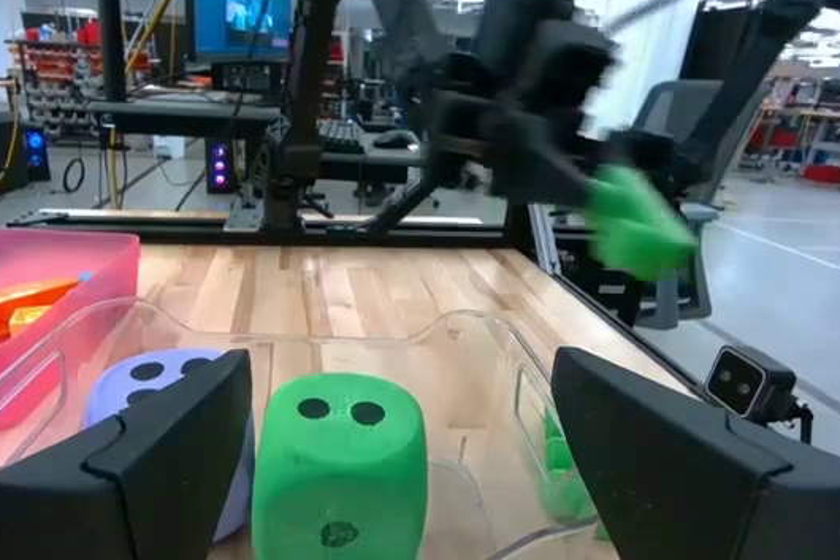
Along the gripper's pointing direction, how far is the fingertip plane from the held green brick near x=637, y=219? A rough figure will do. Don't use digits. Eighteen centimetres.
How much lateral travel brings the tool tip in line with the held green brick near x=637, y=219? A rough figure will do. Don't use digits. Fourteen centimetres right.
